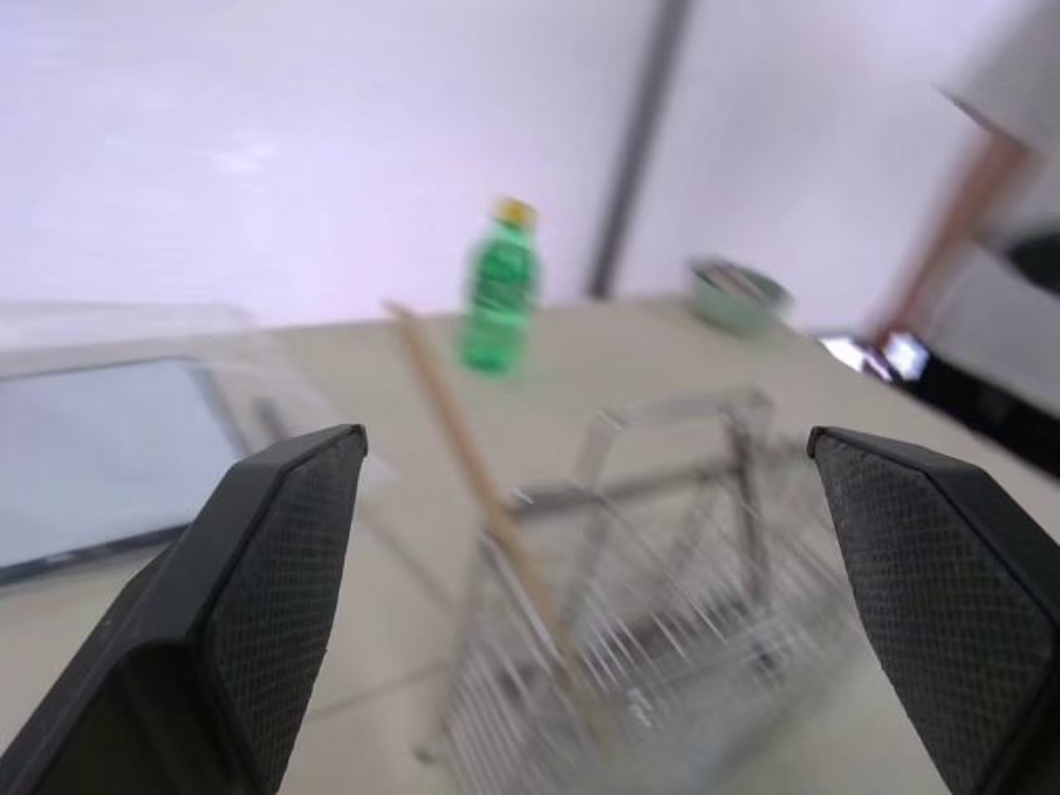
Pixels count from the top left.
Edge to edge, the pale green bowl spans 13 cm.
The camera's distance to the pale green bowl comes out to 83 cm.
